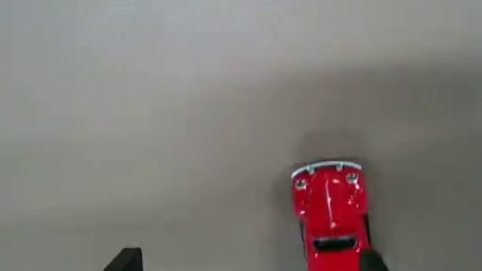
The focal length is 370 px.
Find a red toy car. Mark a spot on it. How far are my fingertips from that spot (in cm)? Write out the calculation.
Where the fingertips would meet: at (253, 255), depth ≈ 15.6 cm
Red toy car: at (329, 188), depth ≈ 21.7 cm
Ahead = object depth − fingertip depth = 21.7 − 15.6 = 6.1 cm
Right of the fingertips ≈ 4.2 cm
Down from the fingertips ≈ -2.0 cm
Distance = √(ahead² + right² + down²) = √(6.1² + 4.2² + (-2.0)²) = 7.7 cm
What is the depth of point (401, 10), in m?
0.207
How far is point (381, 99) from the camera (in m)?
0.222
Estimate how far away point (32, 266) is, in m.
0.291
